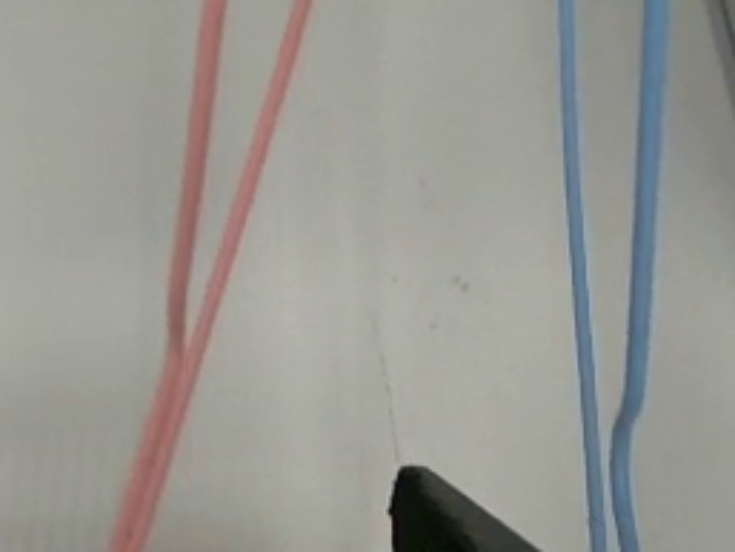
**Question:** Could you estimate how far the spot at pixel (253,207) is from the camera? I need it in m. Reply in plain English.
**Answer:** Looking through the camera, the spot at pixel (253,207) is about 0.606m away.

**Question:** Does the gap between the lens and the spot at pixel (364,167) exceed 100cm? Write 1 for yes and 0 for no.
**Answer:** 0

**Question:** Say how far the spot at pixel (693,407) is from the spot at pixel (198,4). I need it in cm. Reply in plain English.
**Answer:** Going straight from the spot at pixel (693,407) to the spot at pixel (198,4) covers 35.8cm.

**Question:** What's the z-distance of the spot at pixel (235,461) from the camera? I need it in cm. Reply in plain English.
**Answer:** Relative to the camera, the spot at pixel (235,461) sits at a depth of 54.5cm.

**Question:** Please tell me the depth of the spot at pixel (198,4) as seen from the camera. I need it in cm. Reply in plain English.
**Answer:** The spot at pixel (198,4) appears at a camera distance of 66.9cm.

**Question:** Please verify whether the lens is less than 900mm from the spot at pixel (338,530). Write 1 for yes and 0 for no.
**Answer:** 1

